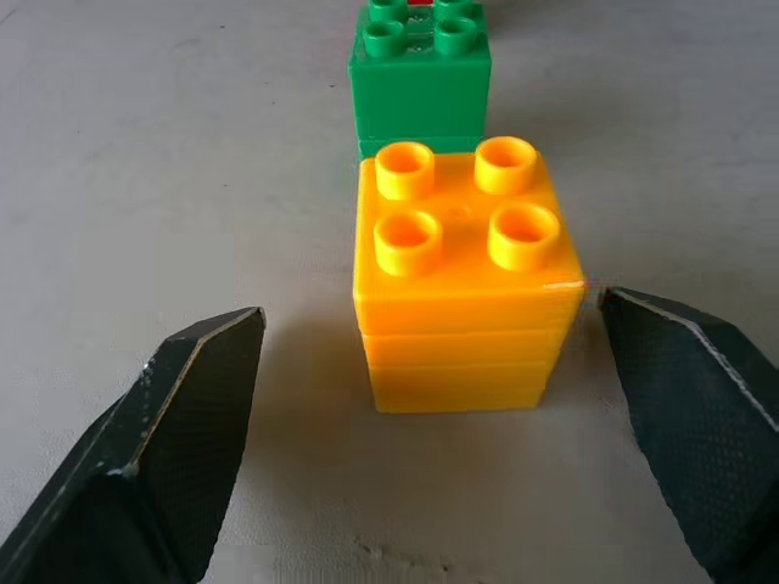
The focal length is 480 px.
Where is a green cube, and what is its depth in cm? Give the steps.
Pixel: (420, 66)
Edges: (349, 76), (489, 76)
Size in pixels = 489 - 349 = 140 px
Actual size ~ 3.1 cm
Distance from the camera = focal length * actual size / size in pixels = 480 * 3.1 / 140 = 10.6 cm
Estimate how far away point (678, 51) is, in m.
0.167
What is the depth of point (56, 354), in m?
0.107
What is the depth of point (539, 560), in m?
0.078
